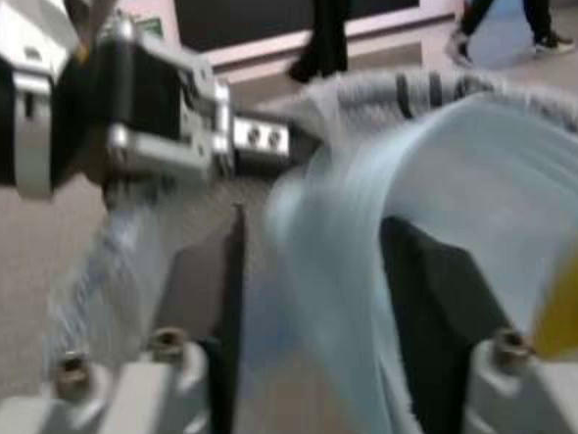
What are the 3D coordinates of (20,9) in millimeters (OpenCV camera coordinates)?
(-101, -58, 177)

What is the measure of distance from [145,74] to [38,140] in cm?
4.6

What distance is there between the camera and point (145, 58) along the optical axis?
0.178 m

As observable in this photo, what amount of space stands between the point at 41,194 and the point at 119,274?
0.044m

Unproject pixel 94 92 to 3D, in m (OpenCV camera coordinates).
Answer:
(-0.072, -0.034, 0.175)

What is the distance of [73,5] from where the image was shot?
18.6cm

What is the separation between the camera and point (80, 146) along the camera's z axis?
18.8 centimetres

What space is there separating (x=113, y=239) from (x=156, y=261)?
1.9 cm

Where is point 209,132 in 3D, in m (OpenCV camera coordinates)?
(-0.033, -0.026, 0.196)

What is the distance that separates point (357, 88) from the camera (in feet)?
0.735

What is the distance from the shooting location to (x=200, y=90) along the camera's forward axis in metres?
0.193

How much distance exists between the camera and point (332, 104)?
0.730 feet

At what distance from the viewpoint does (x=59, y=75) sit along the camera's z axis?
0.582 feet

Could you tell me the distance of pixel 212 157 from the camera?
0.196 meters

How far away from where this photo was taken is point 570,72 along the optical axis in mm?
2698
